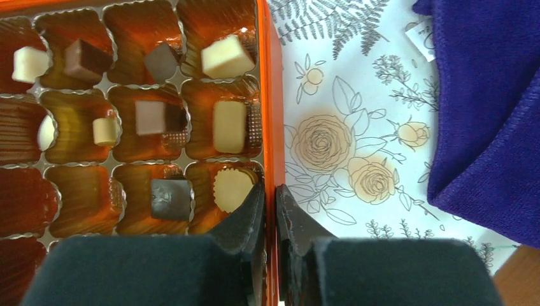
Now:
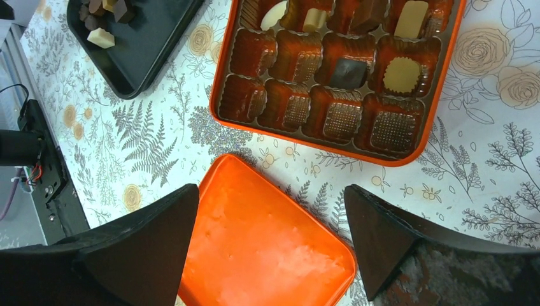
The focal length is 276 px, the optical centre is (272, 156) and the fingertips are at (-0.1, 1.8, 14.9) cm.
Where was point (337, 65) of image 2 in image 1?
[154, 192]
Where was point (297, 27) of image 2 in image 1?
[88, 147]
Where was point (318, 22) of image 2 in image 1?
[114, 135]
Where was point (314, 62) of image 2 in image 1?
[122, 198]
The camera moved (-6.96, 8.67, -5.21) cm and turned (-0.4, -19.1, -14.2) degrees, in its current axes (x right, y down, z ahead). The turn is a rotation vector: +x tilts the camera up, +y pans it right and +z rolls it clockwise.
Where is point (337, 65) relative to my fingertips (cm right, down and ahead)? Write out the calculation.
Same point in image 1: (154, 192)
Lens distortion: small
Without the rotation = (154, 192) rotated by (0.4, 19.1, 14.2) degrees = (247, 170)
Disparity in y = 170 - 65 = 105 px
Pixels from centre = 170 - 156 = 14 px
Depth = (focal length * move down - pixels from centre * move ahead) / disparity = (276 * 8.67 - 14 * (-5.21)) / 105 = (2392.92 - (-72.94)) / 105 = 2465.86 / 105 = 23.5 cm
Right of the camera = (x - centre x) * depth / focal length = (337 - 272) * 23.5 / 276 = 5.5 cm
Down from the camera = (y - centre y) * depth / focal length = (65 - 156) * 23.5 / 276 = -7.7 cm
Offset = (right, down, depth) - fingertips = (5.5, -7.7, 23.5) - (-0.1, 1.8, 14.9) = (5.6, -9.5, 8.6) cm
Would the fingertips close on that exact spot? no
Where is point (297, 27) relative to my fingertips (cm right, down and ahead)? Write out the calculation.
Same point in image 1: (88, 147)
Lens distortion: small
Without the rotation = (88, 147) rotated by (0.4, 19.1, 14.2) degrees = (206, 118)
Disparity in x = 206 - 297 = -91 px
Pixels from centre = 206 - 272 = -66 px
Depth = (focal length * move right - pixels from centre * move ahead) / disparity = (276 * (-6.96) - (-66) * (-5.21)) / (-91) = (-1920.96 - 343.86) / (-91) = -2264.82 / (-91) = 24.9 cm
Right of the camera = (x - centre x) * depth / focal length = (297 - 272) * 24.9 / 276 = 2.3 cm
Down from the camera = (y - centre y) * depth / focal length = (27 - 156) * 24.9 / 276 = -11.6 cm
Offset = (right, down, depth) - fingertips = (2.3, -11.6, 24.9) - (-0.1, 1.8, 14.9) = (2.4, -13.4, 10.0) cm
Would the fingertips close on that exact spot? no
